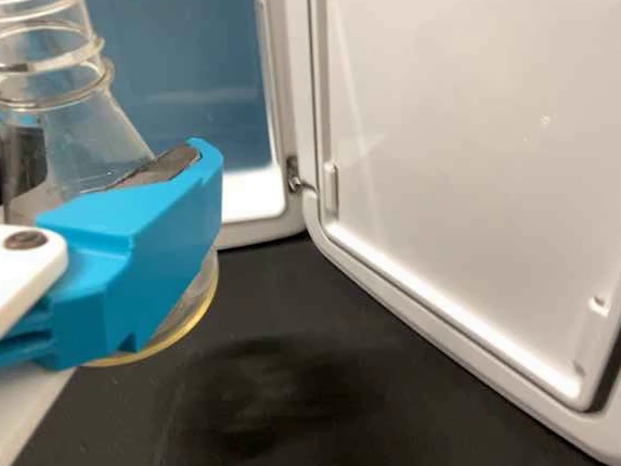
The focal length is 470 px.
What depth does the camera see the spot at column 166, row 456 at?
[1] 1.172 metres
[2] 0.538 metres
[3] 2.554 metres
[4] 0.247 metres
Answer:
[4]
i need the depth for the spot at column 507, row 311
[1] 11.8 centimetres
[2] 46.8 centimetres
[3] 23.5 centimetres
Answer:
[3]
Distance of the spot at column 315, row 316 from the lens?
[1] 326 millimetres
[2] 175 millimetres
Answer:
[1]
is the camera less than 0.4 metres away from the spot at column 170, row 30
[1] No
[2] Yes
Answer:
[1]
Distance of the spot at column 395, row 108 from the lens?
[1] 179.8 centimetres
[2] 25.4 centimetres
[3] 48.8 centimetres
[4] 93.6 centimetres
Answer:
[2]
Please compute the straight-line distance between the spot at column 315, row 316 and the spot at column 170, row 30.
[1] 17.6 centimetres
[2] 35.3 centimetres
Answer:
[2]
